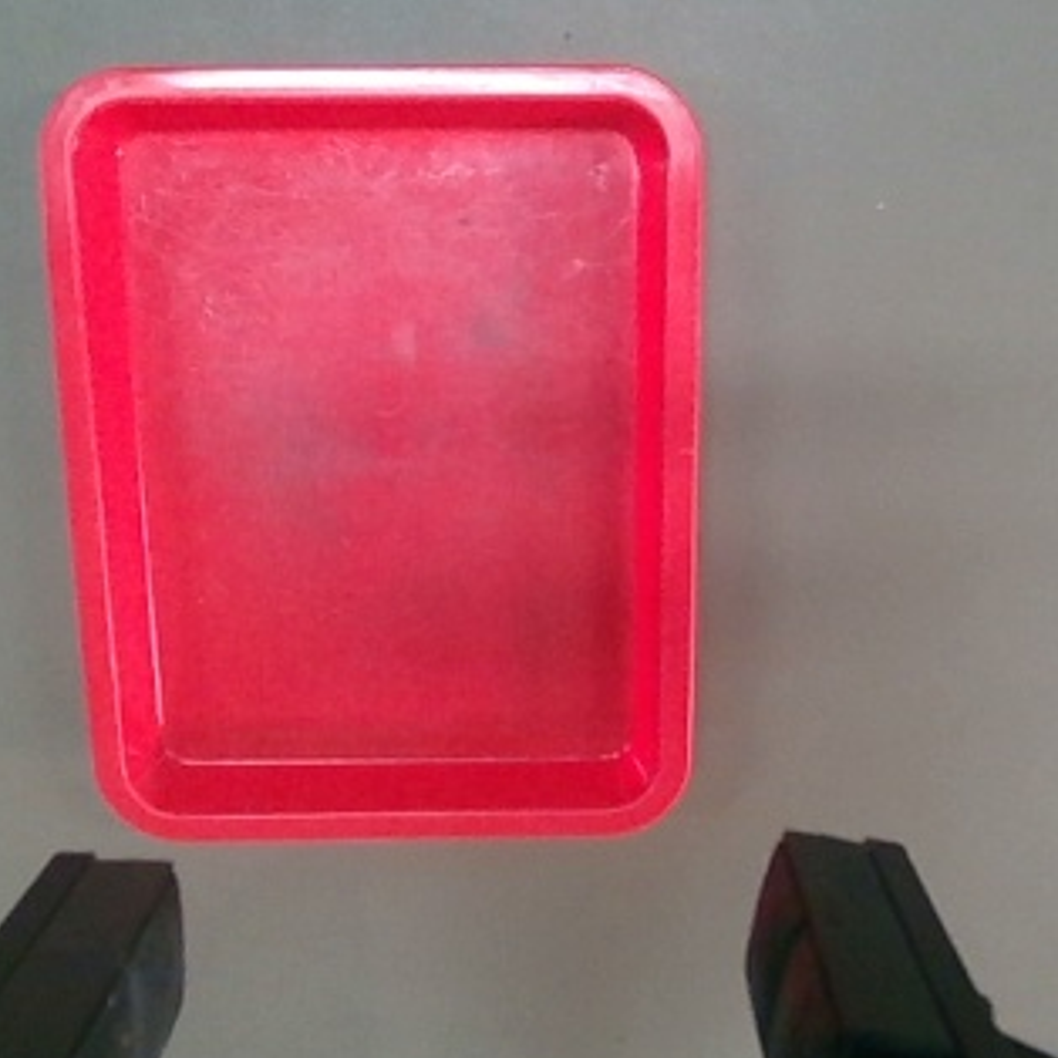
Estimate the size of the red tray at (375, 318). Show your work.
Real span: about 32.7 cm
Opposite edges: (371, 73), (378, 834)
Span in pixels = sqrt((378 - 371)^2 + (834 - 73)^2) = 761 px
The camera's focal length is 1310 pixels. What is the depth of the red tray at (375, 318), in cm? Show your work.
Distance = focal length * real span / span in pixels = 1310 * 32.7 / 761 = 56.3 cm
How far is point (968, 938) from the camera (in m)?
0.631
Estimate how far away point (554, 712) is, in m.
0.599
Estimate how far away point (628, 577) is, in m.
0.586
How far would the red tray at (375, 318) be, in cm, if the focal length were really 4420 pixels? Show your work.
Distance = focal length * real span / span in pixels = 4420 * 32.7 / 761 = 189.9 cm
